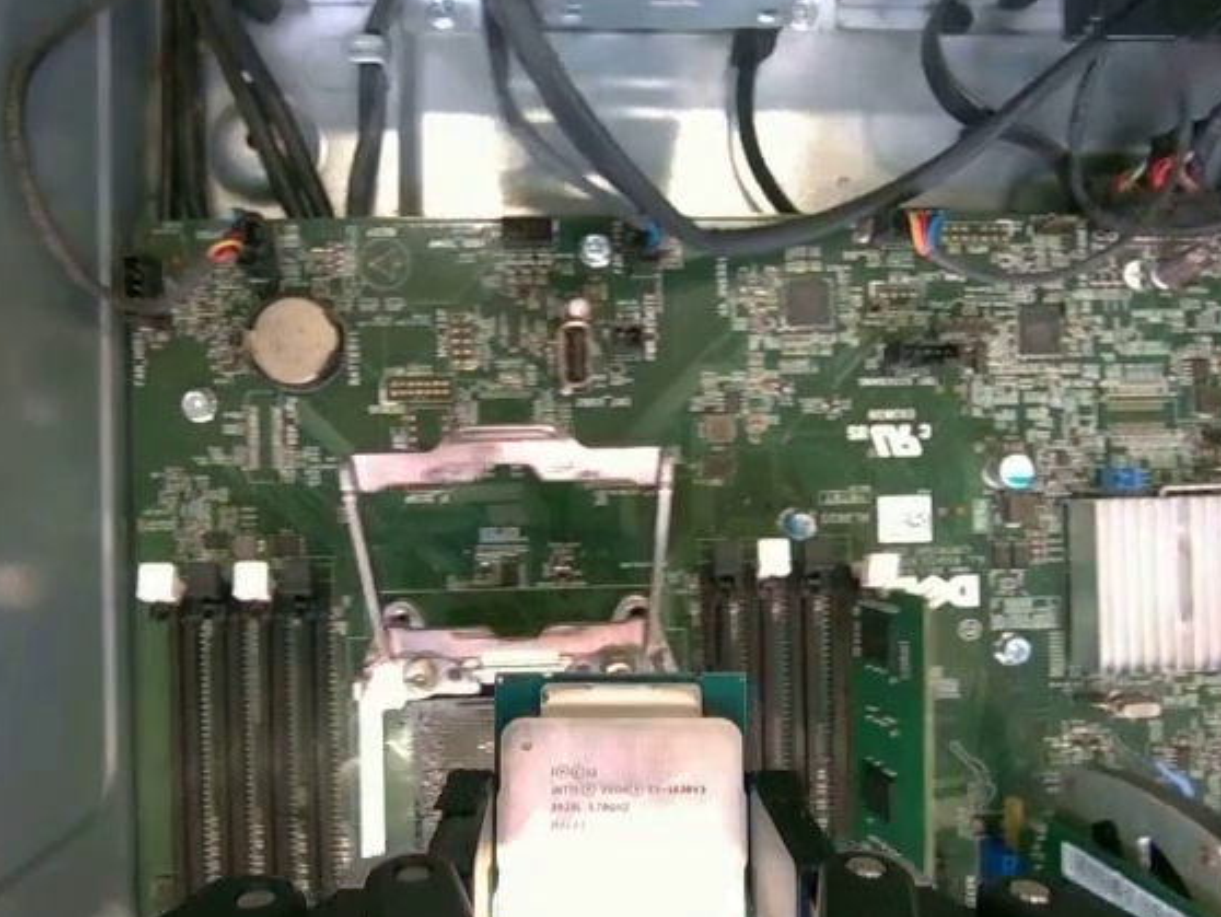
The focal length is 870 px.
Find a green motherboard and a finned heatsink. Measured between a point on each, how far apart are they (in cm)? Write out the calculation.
Green motherboard: pixel (891, 434), depth ≈ 21.1 cm
Finned heatsink: pixel (1167, 570), depth ≈ 20.3 cm
Offset across the image ≈ 7.1 cm
Depth offset = 21.1 - 20.3 = 0.8 cm
Total distance = √(offset across the image² + depth offset²) = √(7.1² + 0.8²) = 7.1 cm
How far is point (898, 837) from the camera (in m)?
0.18
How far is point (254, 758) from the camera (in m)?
0.20
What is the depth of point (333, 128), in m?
0.22
